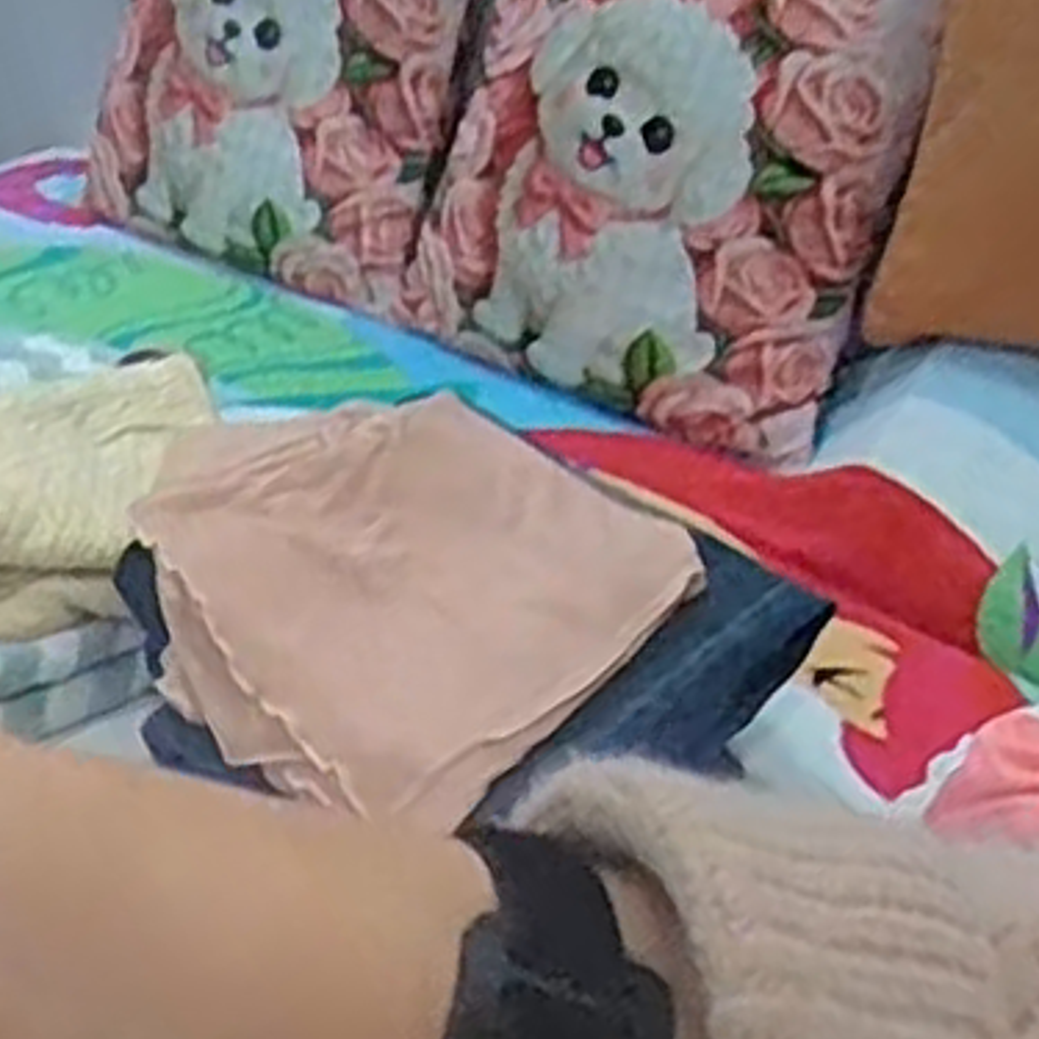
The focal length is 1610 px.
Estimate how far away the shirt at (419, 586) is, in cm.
80.0
